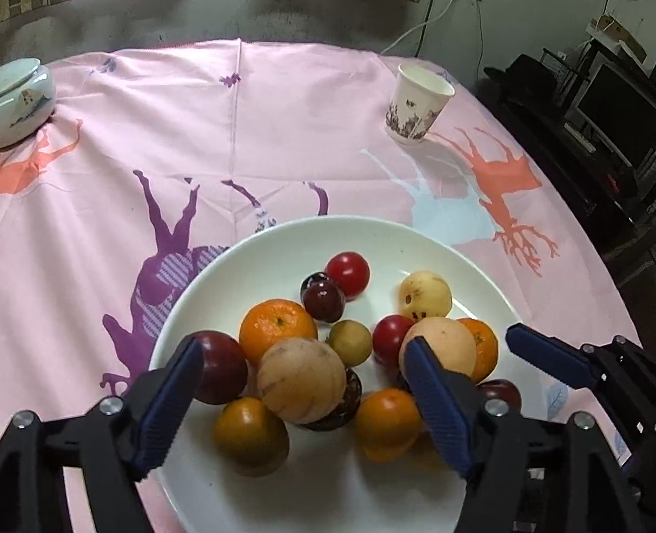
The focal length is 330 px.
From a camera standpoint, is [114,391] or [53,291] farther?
[53,291]

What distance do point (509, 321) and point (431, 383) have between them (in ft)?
0.544

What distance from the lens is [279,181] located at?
29.6 centimetres

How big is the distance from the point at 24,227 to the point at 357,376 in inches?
11.93

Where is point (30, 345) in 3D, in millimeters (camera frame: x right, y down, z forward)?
(-204, 59, 157)

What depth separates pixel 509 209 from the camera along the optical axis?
34.2 cm

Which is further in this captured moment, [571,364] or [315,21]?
[315,21]

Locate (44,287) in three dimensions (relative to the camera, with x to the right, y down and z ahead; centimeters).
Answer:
(-21.2, 1.9, 18.3)

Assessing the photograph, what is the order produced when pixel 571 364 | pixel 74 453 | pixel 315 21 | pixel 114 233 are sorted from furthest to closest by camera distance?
1. pixel 315 21
2. pixel 114 233
3. pixel 571 364
4. pixel 74 453

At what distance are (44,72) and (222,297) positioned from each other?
1.330 ft

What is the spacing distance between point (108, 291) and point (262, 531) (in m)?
0.185

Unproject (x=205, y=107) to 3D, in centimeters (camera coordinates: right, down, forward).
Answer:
(-14.2, -18.7, 34.1)

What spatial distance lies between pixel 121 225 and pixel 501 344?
31.3cm

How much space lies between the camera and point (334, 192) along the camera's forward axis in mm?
301

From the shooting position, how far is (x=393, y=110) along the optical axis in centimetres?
35.6

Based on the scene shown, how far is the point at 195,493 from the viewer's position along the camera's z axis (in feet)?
0.425

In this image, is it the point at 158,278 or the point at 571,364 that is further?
the point at 158,278

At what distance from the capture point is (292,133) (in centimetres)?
34.2

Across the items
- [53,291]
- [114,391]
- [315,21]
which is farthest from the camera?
[315,21]

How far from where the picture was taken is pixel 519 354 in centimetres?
15.6

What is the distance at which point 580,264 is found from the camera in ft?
1.033

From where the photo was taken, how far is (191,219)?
24.7cm

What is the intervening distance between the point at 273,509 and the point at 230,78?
0.466m
